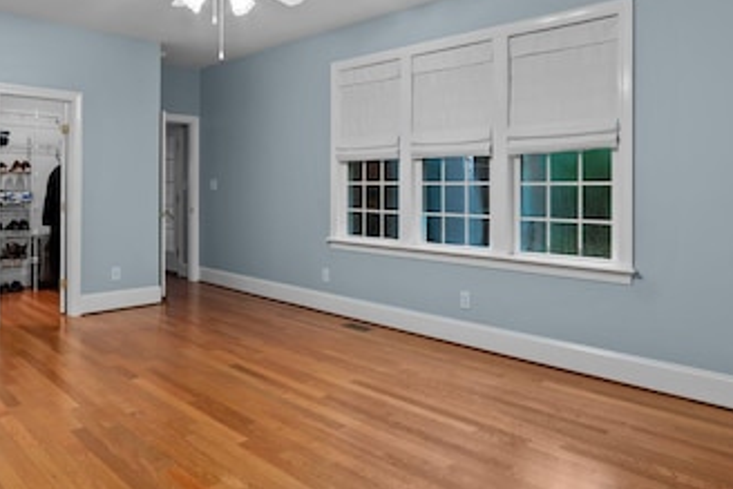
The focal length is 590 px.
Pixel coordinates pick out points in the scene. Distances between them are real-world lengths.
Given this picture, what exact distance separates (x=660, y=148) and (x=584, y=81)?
680 millimetres

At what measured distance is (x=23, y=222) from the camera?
288 inches

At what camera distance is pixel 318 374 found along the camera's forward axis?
13.2ft

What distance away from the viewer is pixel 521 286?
174 inches

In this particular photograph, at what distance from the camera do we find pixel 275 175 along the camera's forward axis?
6440 mm

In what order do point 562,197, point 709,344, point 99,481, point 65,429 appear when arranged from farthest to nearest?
point 562,197, point 709,344, point 65,429, point 99,481

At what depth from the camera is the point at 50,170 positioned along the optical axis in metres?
7.59

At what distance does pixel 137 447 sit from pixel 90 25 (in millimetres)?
4251

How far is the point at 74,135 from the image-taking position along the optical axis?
5.50m

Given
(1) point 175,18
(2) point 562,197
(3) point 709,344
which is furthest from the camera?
(1) point 175,18

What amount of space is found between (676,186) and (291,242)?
377 cm

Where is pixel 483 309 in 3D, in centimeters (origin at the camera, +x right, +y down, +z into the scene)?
(89, 48, 468)

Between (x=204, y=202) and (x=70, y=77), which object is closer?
(x=70, y=77)

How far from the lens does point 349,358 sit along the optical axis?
4385 mm

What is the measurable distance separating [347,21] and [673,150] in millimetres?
3074

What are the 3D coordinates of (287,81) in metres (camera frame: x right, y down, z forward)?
(-0.87, -1.78, 6.21)

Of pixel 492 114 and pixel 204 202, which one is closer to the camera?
pixel 492 114

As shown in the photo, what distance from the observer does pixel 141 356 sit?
435 centimetres

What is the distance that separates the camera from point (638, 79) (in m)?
3.76

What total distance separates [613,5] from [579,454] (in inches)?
108

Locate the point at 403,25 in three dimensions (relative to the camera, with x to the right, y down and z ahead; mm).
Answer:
(311, -1931, 5058)

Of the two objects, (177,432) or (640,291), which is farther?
(640,291)

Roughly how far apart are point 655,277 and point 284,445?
2.47 m
